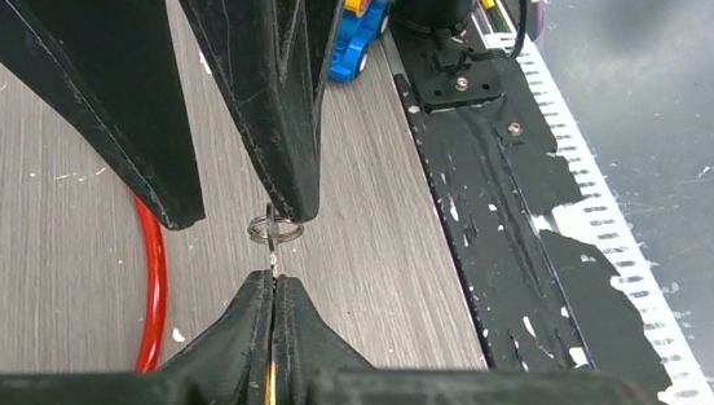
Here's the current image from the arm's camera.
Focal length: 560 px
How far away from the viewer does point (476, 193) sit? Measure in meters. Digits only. 0.426
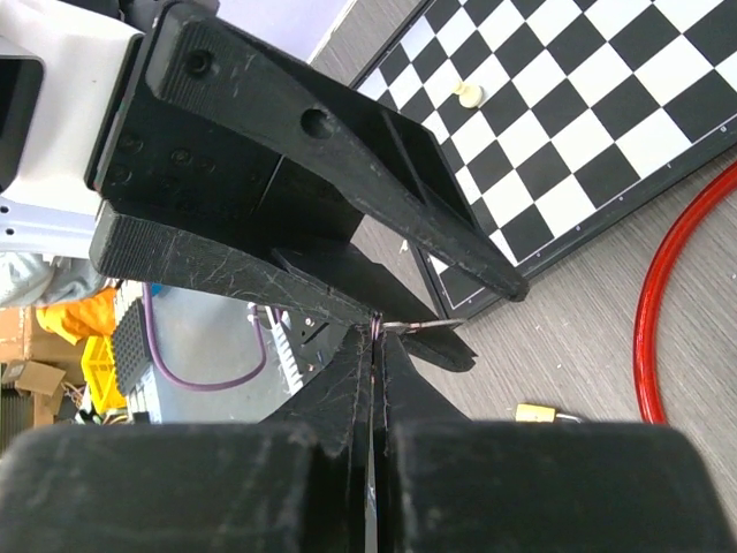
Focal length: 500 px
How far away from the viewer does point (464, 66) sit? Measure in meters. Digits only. 0.454
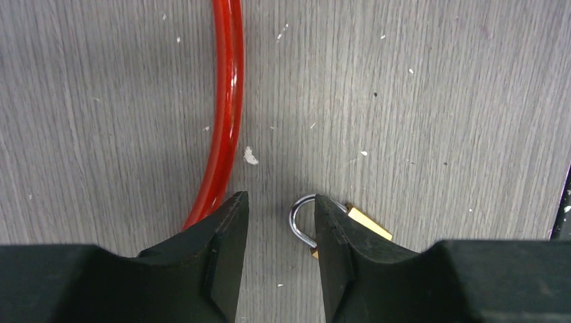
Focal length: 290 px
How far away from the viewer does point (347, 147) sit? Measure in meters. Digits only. 0.161
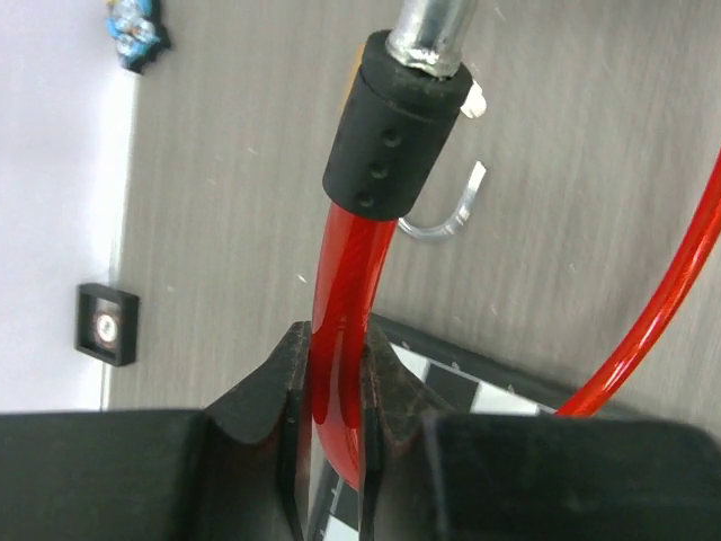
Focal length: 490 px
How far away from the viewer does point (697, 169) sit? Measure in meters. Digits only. 0.268
